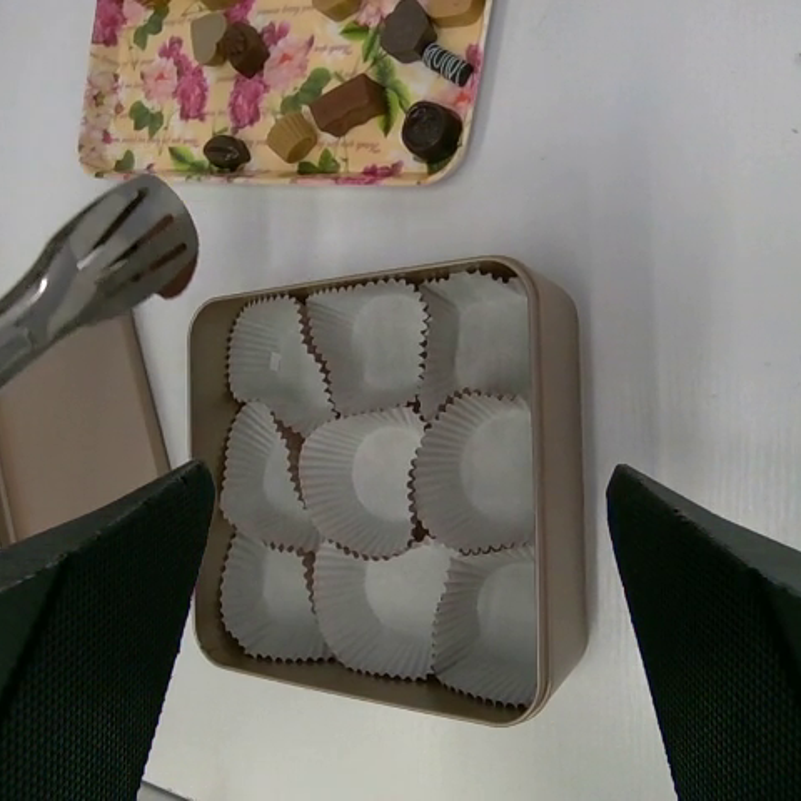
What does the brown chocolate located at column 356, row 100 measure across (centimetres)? roughly 2.0 cm
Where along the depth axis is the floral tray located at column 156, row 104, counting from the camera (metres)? Estimated at 0.420 m.
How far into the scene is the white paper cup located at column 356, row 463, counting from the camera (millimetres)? About 340 mm.
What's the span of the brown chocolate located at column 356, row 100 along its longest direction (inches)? I'd say 1.5 in.
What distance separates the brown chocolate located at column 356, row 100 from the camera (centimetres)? Its depth is about 32.5 cm.
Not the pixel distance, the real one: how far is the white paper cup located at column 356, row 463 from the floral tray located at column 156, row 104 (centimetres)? I'd say 27.5 cm.
